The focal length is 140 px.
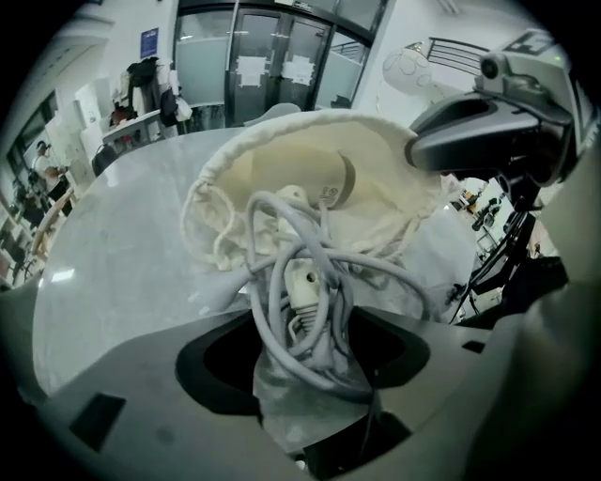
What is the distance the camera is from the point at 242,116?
6.671 feet

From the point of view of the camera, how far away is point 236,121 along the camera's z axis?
2.063m

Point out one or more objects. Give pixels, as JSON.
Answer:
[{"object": "open bag", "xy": [399, 182]}, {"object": "plug", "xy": [305, 281]}]

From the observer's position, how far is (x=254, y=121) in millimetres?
870

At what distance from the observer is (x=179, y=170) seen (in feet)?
0.662
